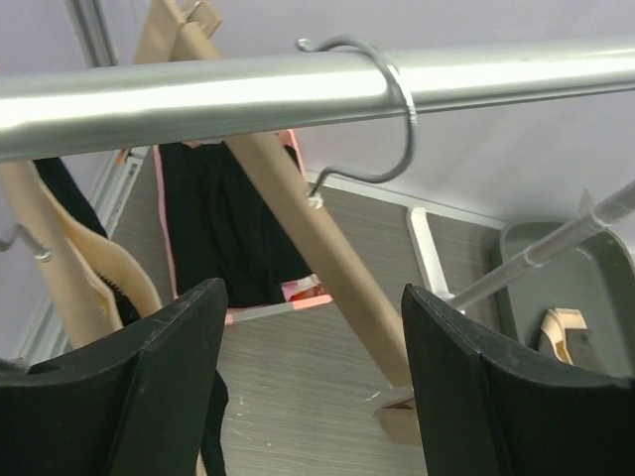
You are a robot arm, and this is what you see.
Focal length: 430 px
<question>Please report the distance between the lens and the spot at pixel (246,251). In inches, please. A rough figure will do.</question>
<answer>23</answer>
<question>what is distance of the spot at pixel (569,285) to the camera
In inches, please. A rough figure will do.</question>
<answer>30</answer>
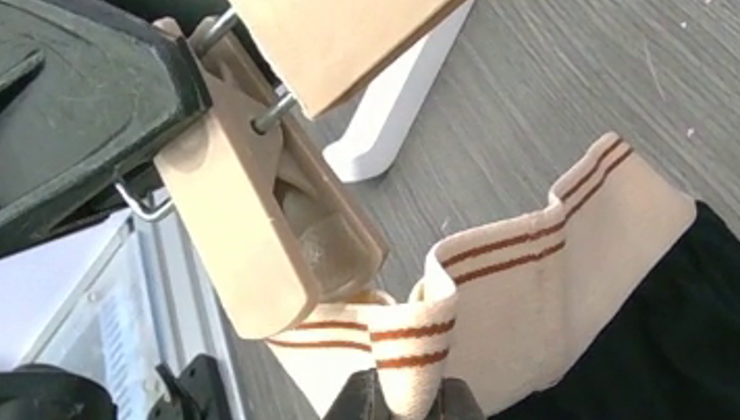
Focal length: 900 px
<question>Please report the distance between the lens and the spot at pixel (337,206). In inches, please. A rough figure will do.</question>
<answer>7</answer>
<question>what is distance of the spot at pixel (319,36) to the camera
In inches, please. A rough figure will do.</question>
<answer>6</answer>
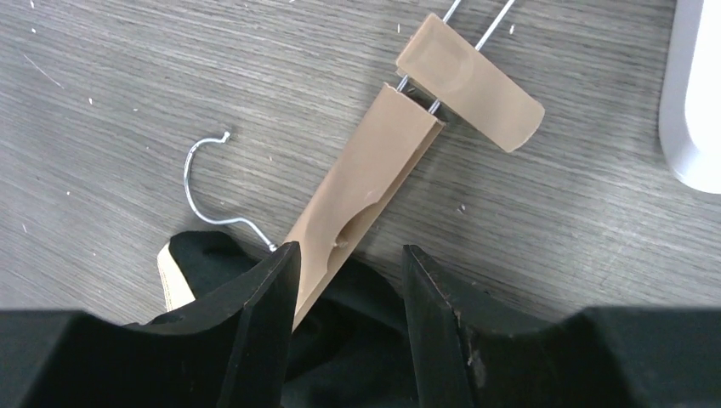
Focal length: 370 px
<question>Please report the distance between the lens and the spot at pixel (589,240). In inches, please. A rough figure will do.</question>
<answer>6</answer>
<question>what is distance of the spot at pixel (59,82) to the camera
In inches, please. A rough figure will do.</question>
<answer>9</answer>
